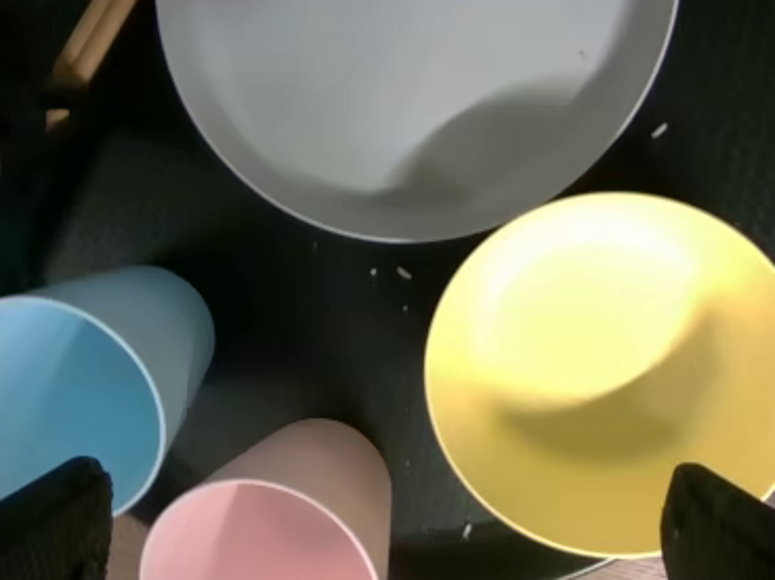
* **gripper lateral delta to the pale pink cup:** left 1.8 inches
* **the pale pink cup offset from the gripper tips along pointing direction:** 4.7 inches
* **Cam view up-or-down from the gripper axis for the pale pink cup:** down
